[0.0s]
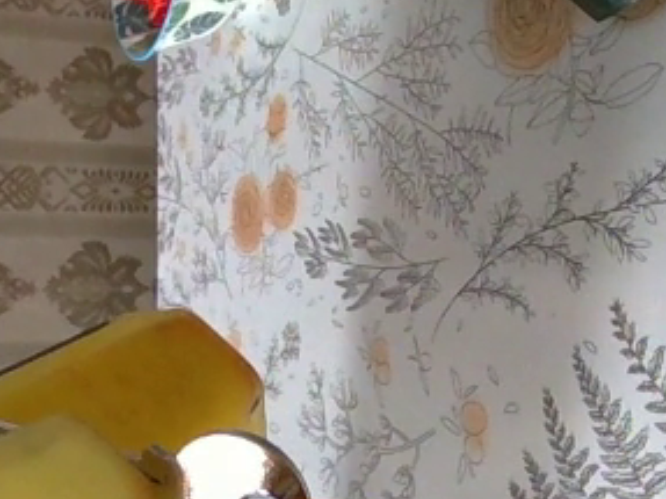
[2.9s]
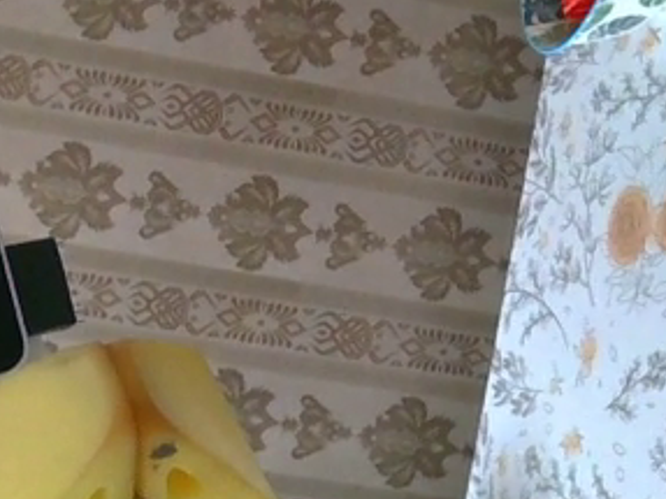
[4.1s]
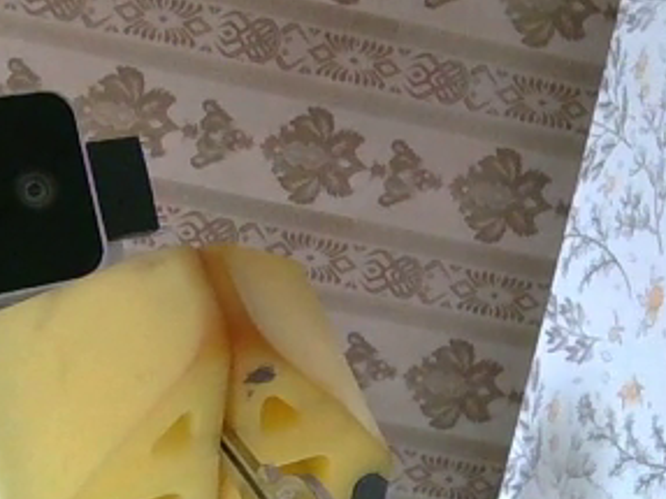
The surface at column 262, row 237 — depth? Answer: 63.8 centimetres.
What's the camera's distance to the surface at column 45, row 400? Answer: 10.2 centimetres.
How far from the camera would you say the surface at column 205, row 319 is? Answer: 9.7 centimetres.
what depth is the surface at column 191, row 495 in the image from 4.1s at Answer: 10.3 centimetres.
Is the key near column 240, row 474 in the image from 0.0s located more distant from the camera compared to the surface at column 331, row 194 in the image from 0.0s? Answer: No.
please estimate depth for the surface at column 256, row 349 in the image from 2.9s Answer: 65.4 centimetres.
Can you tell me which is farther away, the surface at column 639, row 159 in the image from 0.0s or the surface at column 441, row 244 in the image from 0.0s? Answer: The surface at column 441, row 244 in the image from 0.0s.
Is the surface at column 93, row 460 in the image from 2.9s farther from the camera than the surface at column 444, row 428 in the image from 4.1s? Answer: No.
